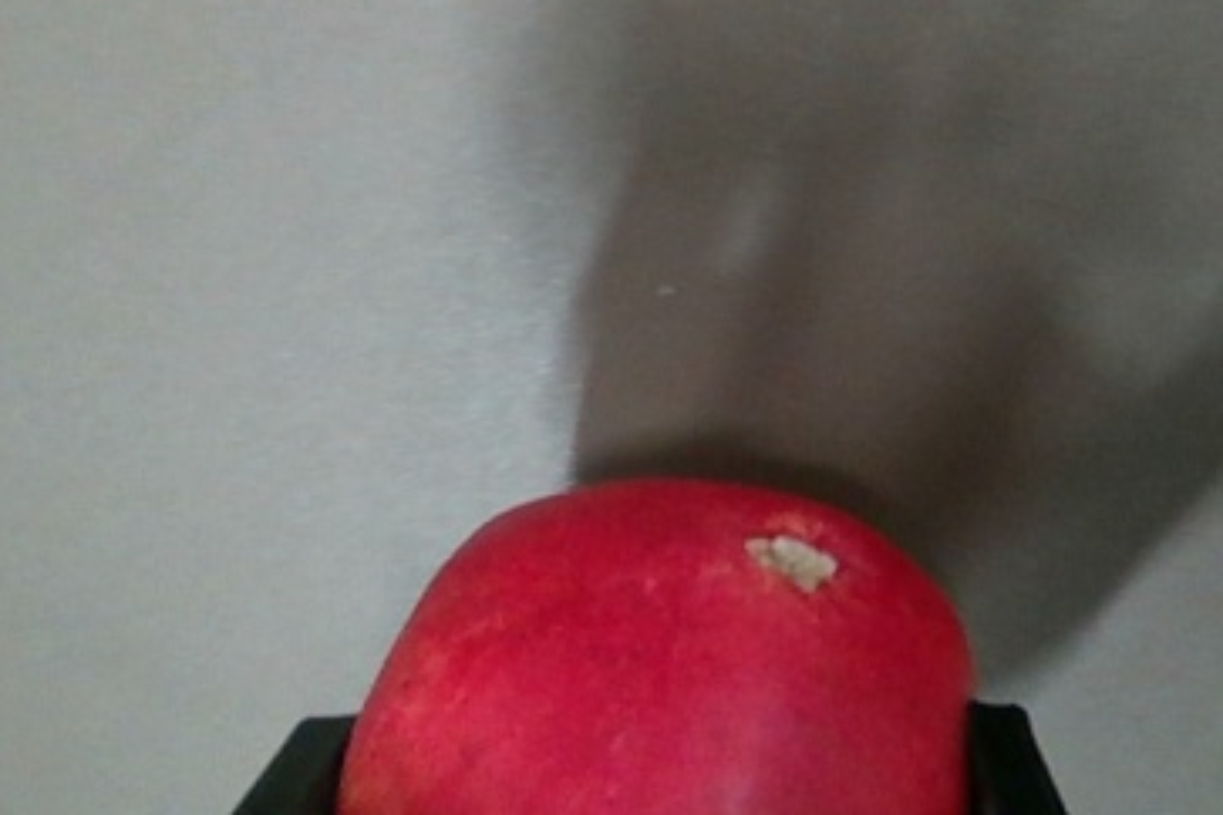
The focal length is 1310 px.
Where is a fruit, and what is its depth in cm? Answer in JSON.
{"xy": [655, 793], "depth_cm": 11.6}
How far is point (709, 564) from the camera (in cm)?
13.0
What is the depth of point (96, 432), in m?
0.189
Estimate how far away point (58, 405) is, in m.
0.188
